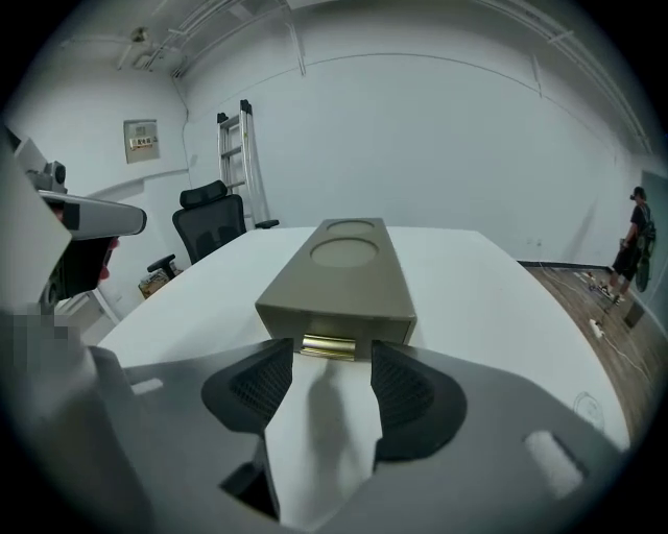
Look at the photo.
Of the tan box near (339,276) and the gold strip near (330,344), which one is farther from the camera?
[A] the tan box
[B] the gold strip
[A] the tan box
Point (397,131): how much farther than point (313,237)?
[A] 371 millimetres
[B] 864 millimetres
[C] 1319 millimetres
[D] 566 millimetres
[B] 864 millimetres
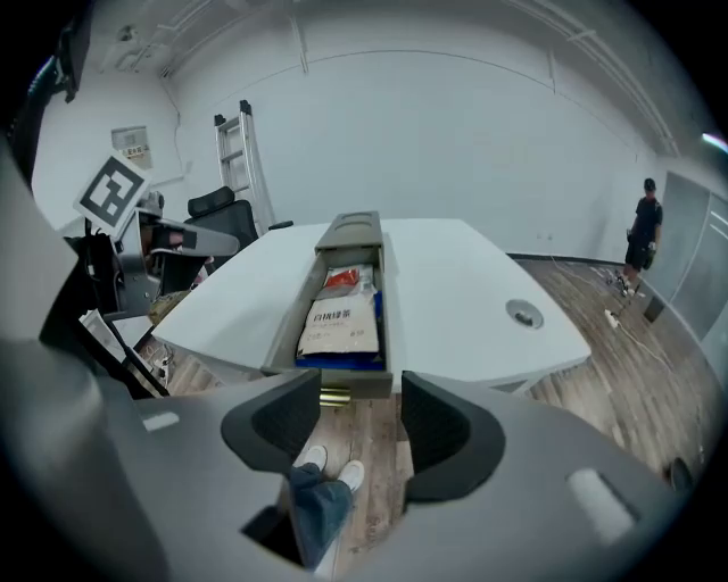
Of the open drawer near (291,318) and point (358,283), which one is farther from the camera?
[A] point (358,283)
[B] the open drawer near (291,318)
[A] point (358,283)
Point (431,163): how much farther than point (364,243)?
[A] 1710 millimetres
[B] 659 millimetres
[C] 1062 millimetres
[C] 1062 millimetres
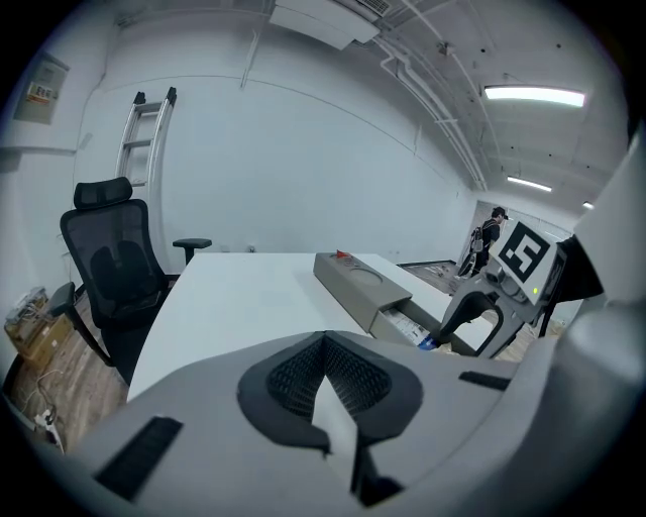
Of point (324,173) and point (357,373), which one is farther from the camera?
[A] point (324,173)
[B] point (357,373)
[A] point (324,173)
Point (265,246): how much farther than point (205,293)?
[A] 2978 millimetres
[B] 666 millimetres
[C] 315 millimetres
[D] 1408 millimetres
[D] 1408 millimetres
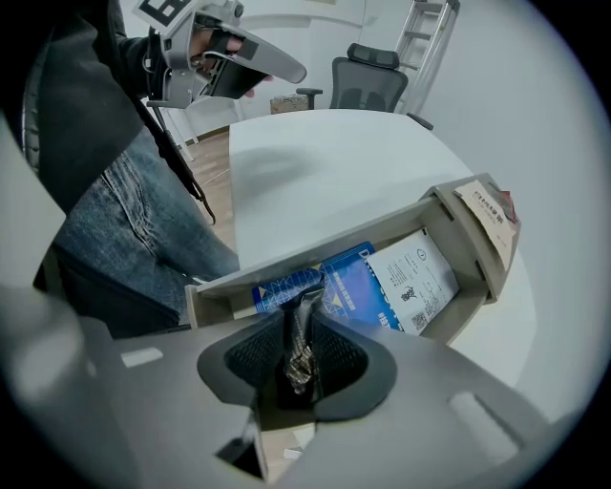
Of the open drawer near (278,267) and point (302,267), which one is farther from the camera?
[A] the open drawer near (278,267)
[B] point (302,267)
[B] point (302,267)
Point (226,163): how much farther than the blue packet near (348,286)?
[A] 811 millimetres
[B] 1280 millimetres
[B] 1280 millimetres
